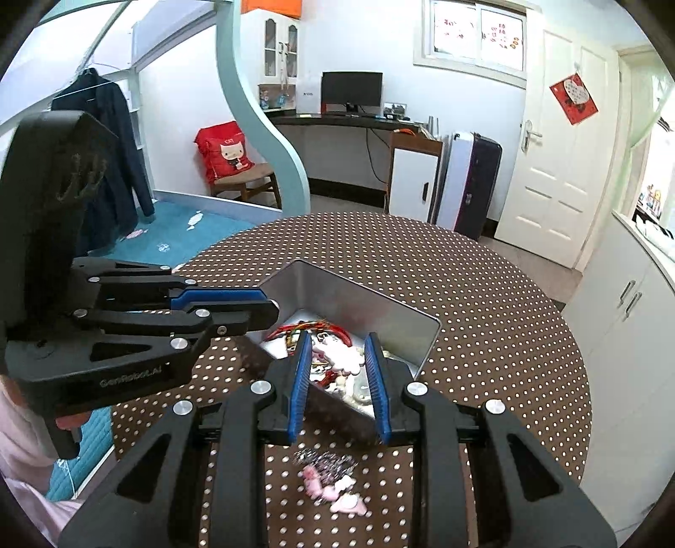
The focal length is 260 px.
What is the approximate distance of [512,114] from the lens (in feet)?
4.355

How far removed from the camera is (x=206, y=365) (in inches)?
8.64

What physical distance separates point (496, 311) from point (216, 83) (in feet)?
6.862

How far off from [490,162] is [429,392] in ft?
5.470

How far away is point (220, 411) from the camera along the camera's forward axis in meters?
0.070

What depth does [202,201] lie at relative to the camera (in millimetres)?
1090

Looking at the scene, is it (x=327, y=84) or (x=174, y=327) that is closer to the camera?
(x=174, y=327)

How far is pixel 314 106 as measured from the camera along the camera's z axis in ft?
6.368

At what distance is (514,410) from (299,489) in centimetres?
19.9

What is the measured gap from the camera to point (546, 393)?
183 millimetres

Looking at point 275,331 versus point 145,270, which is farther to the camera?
point 275,331

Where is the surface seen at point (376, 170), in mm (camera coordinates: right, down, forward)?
(339, -915, 2142)

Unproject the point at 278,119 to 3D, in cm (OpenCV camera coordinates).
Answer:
(-47.1, -123.6, 177.9)

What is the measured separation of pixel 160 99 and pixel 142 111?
0.473 ft

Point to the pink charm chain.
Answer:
(333, 485)

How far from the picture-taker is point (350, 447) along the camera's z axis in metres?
0.168

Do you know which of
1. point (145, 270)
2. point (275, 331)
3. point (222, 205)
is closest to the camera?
point (145, 270)

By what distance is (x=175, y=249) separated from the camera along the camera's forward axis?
0.877 metres
